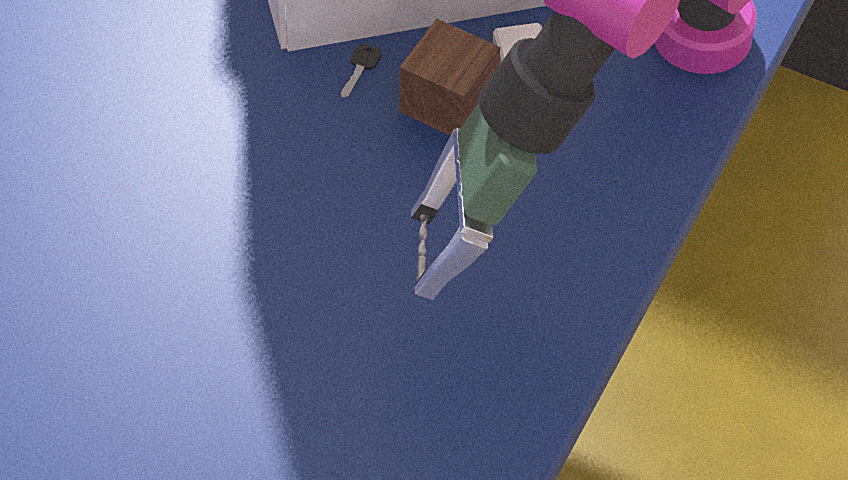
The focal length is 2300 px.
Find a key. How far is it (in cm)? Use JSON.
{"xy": [361, 64], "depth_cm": 176.7}
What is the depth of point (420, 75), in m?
1.696
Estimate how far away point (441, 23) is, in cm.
172.5
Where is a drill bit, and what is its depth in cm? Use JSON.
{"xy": [422, 248], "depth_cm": 156.8}
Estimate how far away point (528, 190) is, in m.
1.705
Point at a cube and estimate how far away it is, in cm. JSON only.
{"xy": [445, 76], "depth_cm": 169.5}
